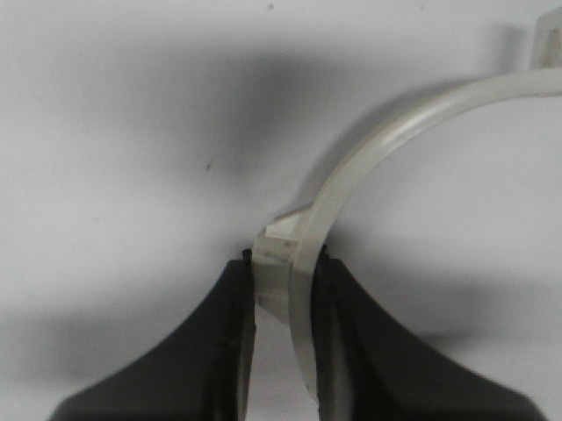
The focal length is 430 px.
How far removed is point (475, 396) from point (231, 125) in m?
0.088

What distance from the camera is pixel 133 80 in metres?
0.116

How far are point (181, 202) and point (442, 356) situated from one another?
0.079m

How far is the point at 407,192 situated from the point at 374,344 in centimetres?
6.8

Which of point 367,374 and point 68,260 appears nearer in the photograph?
point 367,374

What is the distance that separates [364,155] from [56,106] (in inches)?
3.24

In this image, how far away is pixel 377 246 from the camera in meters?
0.136

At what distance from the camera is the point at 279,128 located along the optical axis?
125 mm

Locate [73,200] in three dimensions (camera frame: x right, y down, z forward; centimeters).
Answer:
(-5.7, 0.3, 11.9)

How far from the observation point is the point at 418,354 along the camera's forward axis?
0.244 ft

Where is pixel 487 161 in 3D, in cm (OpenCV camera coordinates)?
(6.5, -0.9, 13.8)

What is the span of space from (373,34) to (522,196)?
0.072 meters

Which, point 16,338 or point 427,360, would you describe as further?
point 16,338

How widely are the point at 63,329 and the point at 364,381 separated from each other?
3.67 inches

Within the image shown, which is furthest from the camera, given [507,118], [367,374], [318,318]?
[507,118]

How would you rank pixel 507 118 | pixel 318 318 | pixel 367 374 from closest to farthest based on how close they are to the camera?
1. pixel 367 374
2. pixel 318 318
3. pixel 507 118

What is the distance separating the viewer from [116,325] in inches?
4.97

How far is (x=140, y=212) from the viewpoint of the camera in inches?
4.81

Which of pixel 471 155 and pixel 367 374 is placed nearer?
pixel 367 374

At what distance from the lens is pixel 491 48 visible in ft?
0.429

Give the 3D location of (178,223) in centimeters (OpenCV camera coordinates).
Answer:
(-3.0, 0.9, 12.4)

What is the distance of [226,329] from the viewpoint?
0.084 meters

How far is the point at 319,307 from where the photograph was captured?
0.113 meters
